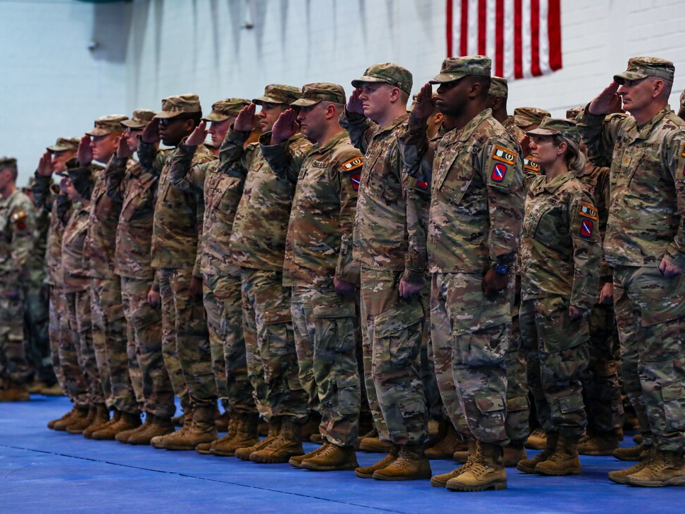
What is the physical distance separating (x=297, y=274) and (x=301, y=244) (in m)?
0.15

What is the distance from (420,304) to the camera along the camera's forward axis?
9202mm

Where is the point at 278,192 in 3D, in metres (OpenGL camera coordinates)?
(-0.34, 0.34, -10.87)

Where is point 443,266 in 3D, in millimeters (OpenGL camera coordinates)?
(414, -38, -8544)

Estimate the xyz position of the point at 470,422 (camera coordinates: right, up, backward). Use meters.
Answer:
(0.52, -0.66, -8.41)

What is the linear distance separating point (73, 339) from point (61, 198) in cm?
155

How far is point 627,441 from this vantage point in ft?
40.0

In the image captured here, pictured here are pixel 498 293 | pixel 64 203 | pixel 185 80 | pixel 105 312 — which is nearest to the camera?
pixel 498 293

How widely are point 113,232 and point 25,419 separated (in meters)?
2.60

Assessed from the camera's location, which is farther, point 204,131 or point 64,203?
point 64,203

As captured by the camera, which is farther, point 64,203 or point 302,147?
point 64,203

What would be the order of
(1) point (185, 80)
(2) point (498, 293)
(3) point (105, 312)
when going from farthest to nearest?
1. (1) point (185, 80)
2. (3) point (105, 312)
3. (2) point (498, 293)

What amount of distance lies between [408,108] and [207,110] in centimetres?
1451

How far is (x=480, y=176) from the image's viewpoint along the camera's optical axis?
8.54m

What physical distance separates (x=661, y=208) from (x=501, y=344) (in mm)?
1018

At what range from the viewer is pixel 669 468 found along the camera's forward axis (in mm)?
8615

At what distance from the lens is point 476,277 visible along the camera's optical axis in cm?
840

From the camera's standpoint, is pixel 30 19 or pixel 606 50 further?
pixel 30 19

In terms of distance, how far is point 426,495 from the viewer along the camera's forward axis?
8.17 m

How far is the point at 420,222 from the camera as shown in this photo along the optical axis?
355 inches

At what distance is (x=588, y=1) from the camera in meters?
17.0

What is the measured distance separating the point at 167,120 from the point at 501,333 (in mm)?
4341

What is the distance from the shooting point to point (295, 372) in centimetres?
1062
